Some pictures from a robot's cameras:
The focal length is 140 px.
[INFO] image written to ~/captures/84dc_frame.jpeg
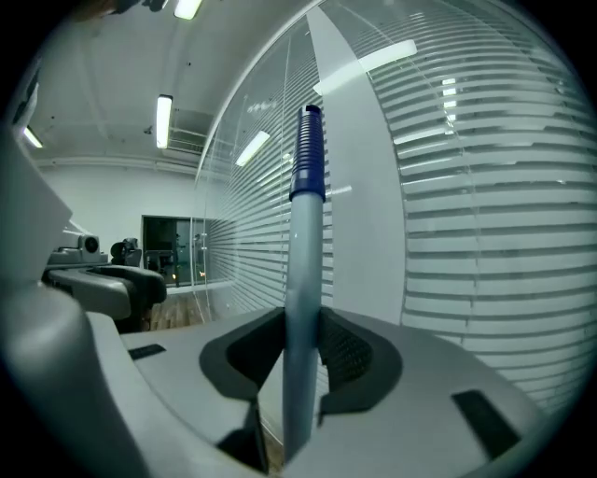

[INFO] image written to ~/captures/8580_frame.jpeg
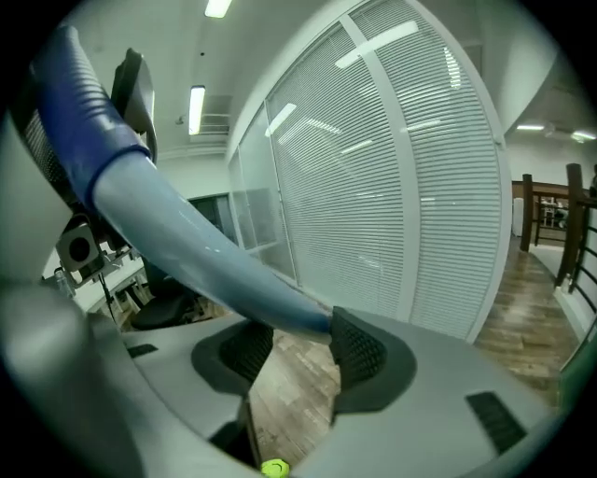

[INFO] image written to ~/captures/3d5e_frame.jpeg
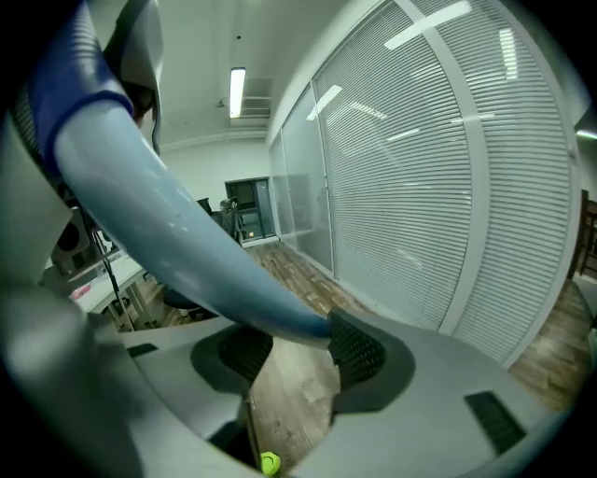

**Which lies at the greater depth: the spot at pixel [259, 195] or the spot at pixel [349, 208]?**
The spot at pixel [259, 195].

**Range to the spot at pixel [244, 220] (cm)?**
419.8 centimeters.

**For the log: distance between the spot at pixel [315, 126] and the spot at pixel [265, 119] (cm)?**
249.7 centimeters.

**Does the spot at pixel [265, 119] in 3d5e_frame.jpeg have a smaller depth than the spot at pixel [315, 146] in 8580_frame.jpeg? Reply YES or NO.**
NO.

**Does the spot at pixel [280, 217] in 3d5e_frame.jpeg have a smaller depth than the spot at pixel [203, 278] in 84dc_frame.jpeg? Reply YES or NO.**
NO.

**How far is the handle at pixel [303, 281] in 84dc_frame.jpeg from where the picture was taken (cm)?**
9.7 centimeters.

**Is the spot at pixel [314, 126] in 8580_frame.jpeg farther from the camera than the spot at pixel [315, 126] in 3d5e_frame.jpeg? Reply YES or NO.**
NO.

